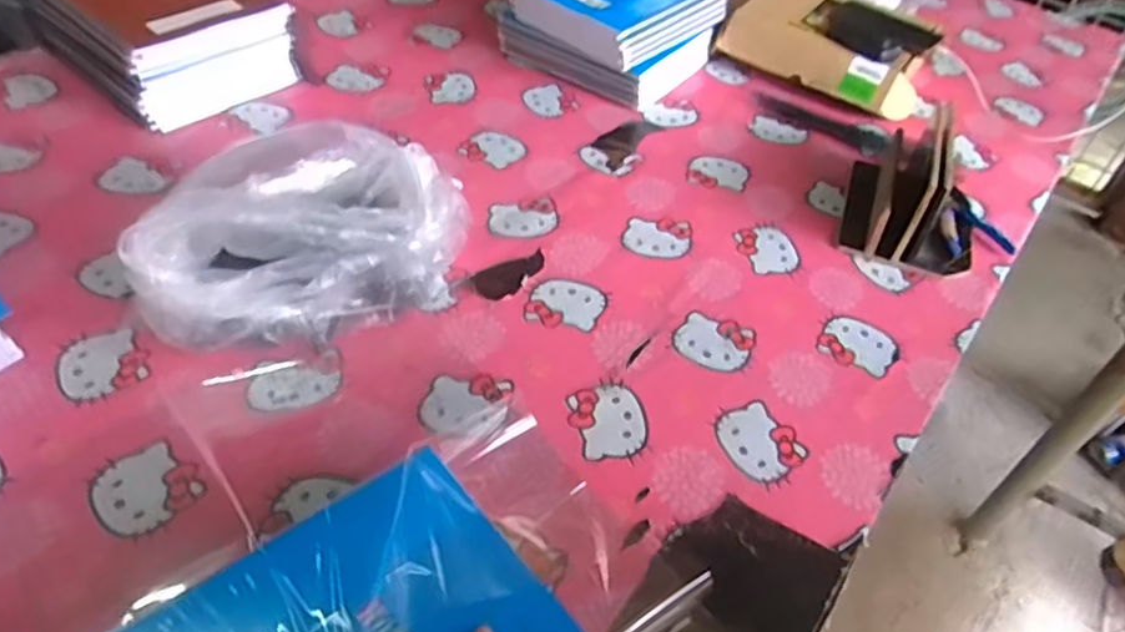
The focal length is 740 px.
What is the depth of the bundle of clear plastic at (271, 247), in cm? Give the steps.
Edges: (134, 301), (457, 181)
Physical size ≈ 34.2 cm
Size in the image = √((457 - 134)² + (301 - 181)²) = 345 px
Distance from the camera = focal length × physical size / size in the image = 740 × 34.2 / 345 = 73.4 cm
